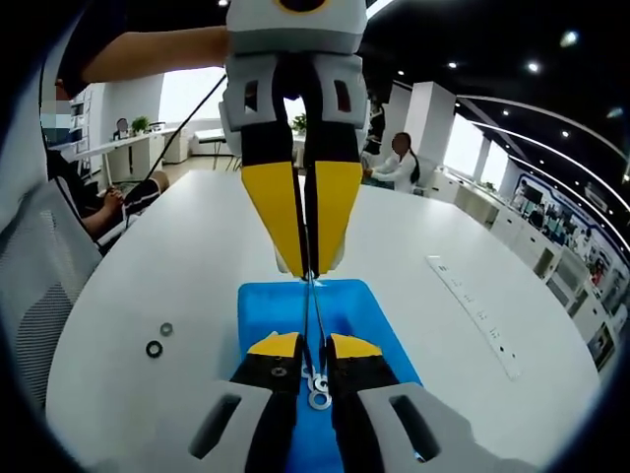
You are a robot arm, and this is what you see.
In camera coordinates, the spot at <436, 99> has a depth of 113 inches.
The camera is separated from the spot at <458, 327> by 9 inches.
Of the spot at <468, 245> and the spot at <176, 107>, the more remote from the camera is the spot at <176, 107>.
